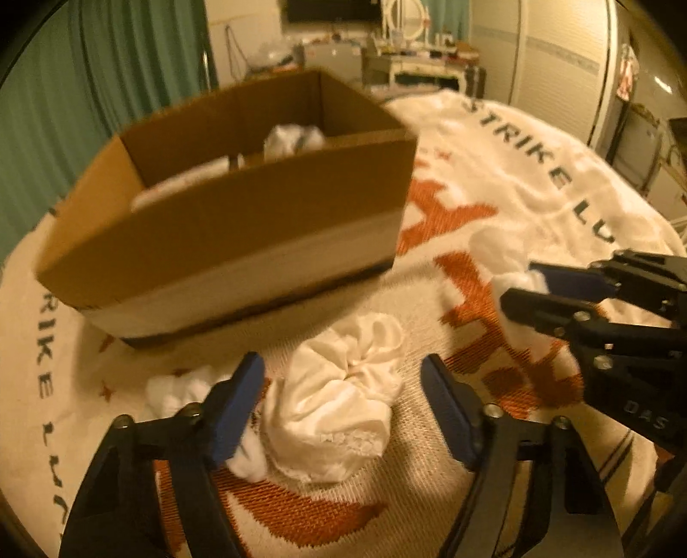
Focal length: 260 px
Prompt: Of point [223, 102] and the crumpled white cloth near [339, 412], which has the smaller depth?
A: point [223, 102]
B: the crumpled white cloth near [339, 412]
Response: B

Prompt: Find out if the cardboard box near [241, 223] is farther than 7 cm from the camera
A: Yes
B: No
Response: A

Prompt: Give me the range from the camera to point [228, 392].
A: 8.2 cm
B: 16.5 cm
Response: A

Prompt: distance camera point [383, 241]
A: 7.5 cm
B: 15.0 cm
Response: B

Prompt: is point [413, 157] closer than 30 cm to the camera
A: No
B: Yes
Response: B

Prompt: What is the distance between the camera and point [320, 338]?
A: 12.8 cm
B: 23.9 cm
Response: A

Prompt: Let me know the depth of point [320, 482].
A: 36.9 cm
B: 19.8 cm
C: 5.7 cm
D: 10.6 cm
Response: D

